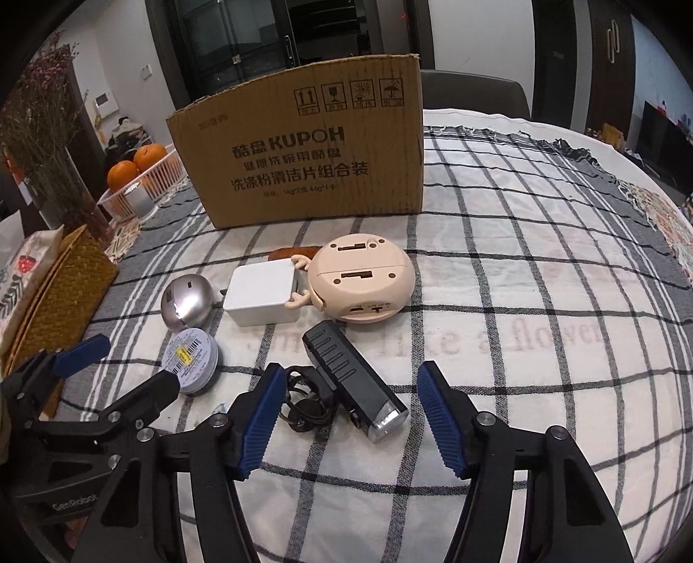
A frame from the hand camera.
As far as I can tell, the surface at (508, 301) is 171 mm from the camera.
As for the surface at (330, 388) and the surface at (460, 354), the farther away is the surface at (460, 354).
Given the surface at (336, 398) and the surface at (277, 240), the farther one from the lens is the surface at (277, 240).
The camera's distance to the surface at (225, 315) comes out to 201 mm.
The surface at (295, 235) lies at roughly 250 mm from the camera.
